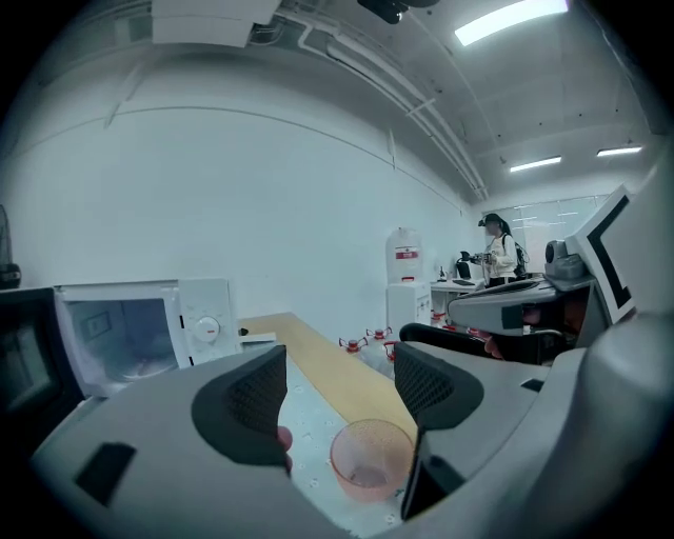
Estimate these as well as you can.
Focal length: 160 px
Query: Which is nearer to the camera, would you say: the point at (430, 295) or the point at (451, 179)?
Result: the point at (430, 295)
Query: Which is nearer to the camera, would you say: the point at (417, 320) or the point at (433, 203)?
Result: the point at (417, 320)
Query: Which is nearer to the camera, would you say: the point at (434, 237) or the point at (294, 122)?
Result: the point at (294, 122)
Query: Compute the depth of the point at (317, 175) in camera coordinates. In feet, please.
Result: 3.5 ft
